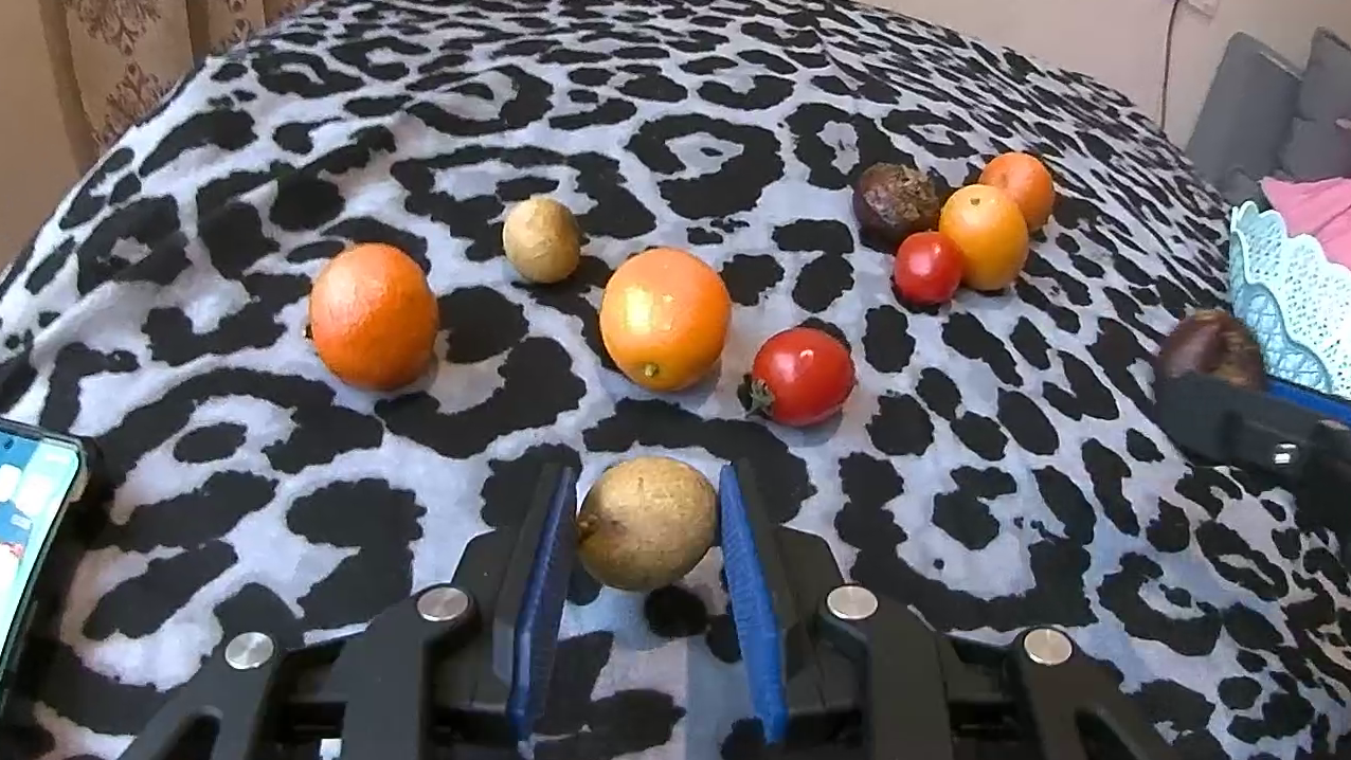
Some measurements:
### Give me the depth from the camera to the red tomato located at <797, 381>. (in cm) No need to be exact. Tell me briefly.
Depth: 17 centimeters.

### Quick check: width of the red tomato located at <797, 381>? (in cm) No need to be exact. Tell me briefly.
About 3 centimeters.

